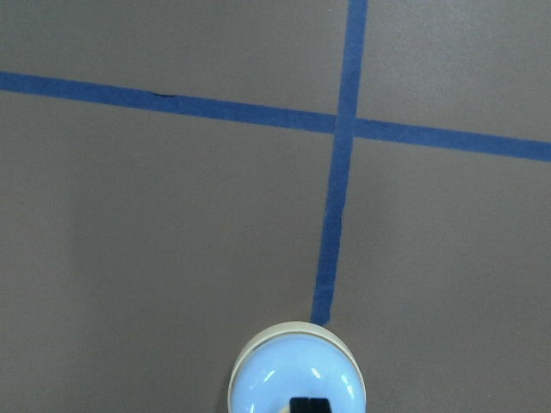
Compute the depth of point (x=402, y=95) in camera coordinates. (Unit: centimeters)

20.6 centimeters

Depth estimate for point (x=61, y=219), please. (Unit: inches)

7.9 inches

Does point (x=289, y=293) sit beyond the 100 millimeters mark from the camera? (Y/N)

Y

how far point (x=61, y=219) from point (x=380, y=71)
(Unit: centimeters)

17.9 centimeters

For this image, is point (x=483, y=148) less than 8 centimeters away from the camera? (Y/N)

N

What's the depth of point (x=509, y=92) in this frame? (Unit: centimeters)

20.6 centimeters

